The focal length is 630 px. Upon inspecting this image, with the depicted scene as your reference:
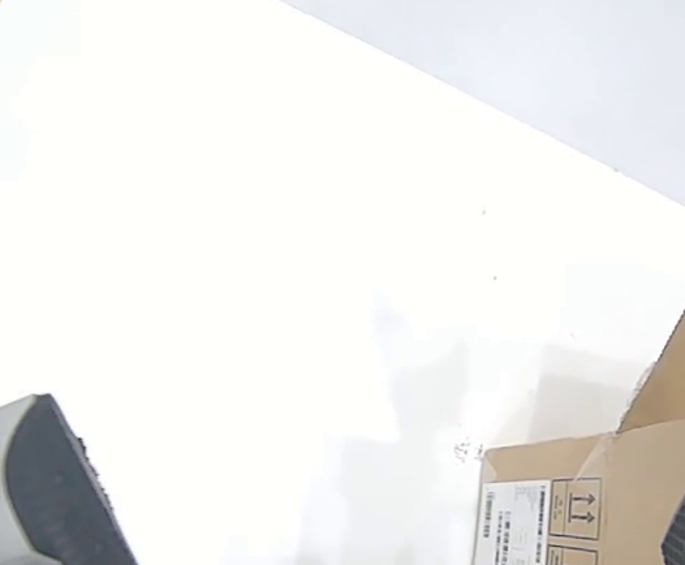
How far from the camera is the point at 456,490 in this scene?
17.13 inches

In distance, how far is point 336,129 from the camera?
504mm

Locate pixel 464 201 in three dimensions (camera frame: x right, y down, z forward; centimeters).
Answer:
(9.7, -6.4, 51.3)

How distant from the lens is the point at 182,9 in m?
0.50

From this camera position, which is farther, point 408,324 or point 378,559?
point 408,324

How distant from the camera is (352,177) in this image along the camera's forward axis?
494mm

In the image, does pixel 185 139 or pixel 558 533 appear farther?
pixel 185 139

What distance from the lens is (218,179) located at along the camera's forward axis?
0.47 meters

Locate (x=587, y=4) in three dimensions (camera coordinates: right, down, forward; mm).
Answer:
(552, -620, 1485)

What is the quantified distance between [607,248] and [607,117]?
3.263ft

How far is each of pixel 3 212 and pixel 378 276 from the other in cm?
25.2

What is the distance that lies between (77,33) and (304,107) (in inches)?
6.36

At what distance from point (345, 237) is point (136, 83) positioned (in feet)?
0.59

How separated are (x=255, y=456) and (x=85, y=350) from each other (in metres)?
0.13

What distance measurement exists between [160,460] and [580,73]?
4.370 feet

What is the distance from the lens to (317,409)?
16.97 inches

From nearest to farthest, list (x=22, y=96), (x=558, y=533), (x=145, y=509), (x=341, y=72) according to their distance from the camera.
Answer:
(x=558, y=533) → (x=145, y=509) → (x=22, y=96) → (x=341, y=72)

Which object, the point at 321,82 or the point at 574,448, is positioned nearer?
the point at 574,448

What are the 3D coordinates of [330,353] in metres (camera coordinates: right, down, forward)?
(-0.009, 0.050, 0.446)

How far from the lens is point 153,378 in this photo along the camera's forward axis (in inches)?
16.23

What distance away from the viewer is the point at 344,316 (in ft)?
1.50

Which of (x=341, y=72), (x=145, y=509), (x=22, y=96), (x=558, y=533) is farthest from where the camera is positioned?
(x=341, y=72)

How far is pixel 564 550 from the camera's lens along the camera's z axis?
30.6cm
